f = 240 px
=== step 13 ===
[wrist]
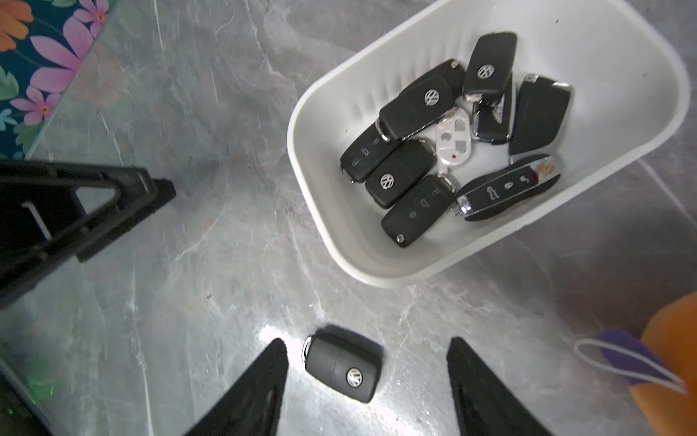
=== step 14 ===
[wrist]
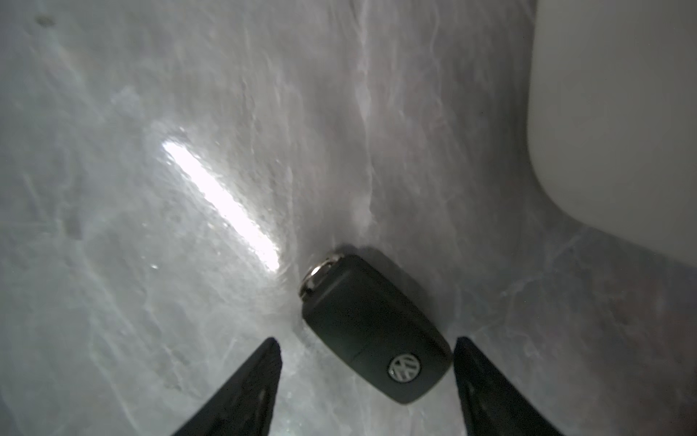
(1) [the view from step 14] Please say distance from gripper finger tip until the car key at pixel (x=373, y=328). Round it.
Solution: Approximately 0.01 m
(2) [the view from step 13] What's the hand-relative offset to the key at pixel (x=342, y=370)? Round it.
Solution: 0.01 m left, 0.11 m down, 0.06 m forward
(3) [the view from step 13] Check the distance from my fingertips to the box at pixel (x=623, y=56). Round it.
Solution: Approximately 0.25 m
